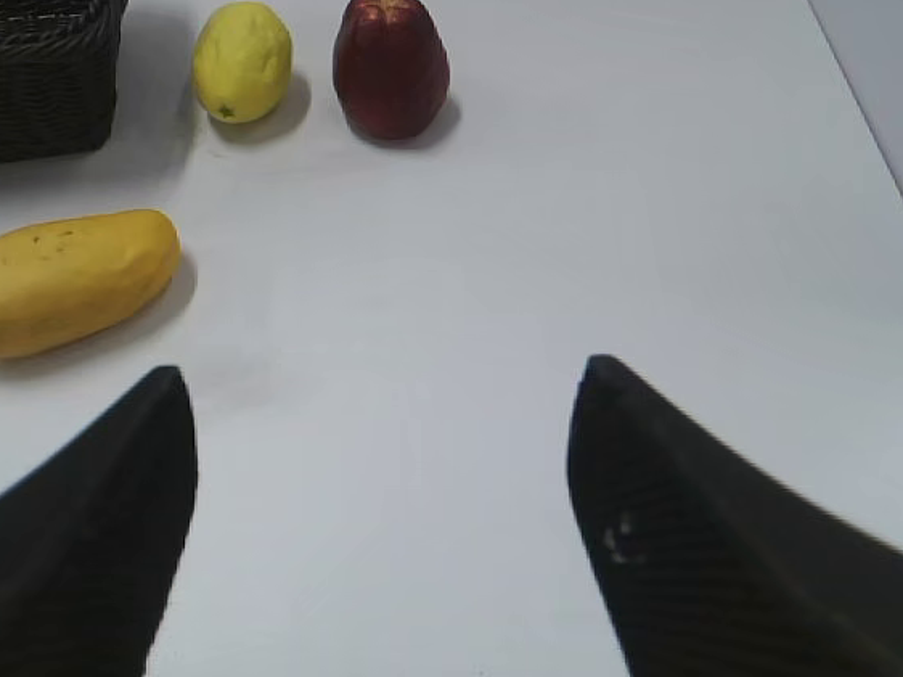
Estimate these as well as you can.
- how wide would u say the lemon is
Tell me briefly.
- 0.058m wide.
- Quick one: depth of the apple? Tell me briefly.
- 0.457m, roughly.
